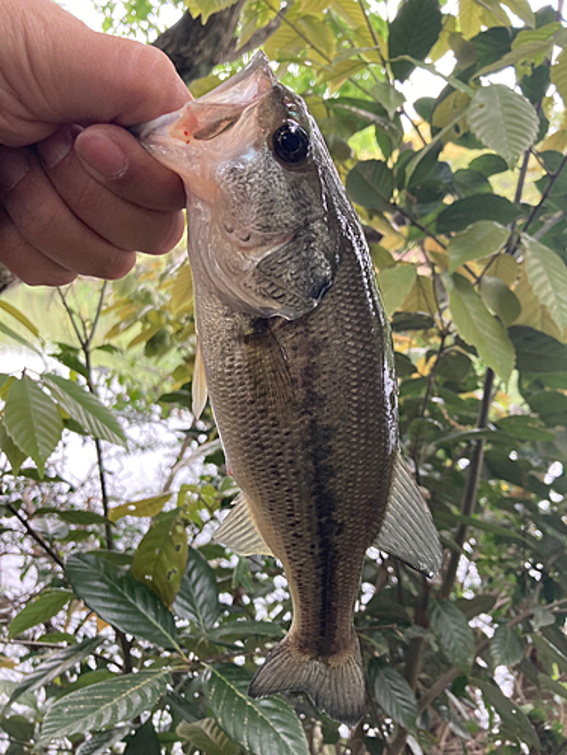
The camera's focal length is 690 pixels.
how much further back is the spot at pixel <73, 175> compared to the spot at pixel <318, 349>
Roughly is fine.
6cm
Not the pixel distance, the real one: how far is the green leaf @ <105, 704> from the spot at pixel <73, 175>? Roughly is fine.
29cm
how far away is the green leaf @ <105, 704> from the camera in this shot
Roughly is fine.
37cm
